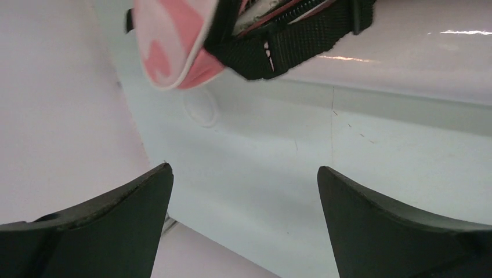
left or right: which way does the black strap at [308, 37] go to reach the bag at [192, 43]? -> left
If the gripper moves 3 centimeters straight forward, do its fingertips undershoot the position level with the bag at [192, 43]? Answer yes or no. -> yes
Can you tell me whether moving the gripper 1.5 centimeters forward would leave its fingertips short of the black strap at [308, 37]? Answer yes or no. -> yes
